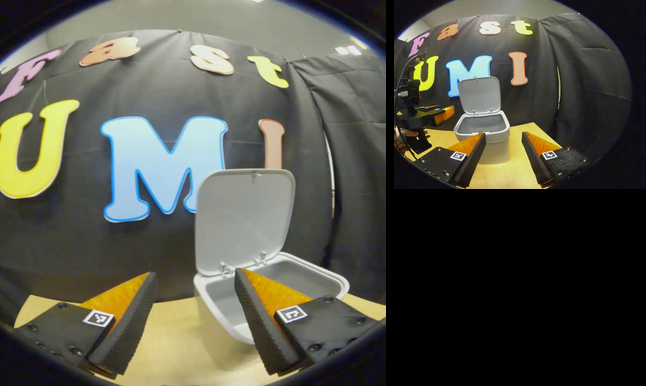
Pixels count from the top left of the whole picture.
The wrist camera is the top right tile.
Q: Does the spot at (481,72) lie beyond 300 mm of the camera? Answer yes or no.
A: Yes
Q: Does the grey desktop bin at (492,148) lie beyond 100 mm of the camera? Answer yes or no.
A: Yes
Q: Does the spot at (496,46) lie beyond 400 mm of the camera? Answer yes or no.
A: Yes
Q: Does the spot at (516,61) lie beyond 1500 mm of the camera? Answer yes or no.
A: No
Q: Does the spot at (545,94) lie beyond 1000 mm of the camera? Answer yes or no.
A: No
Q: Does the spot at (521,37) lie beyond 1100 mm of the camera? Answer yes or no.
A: No
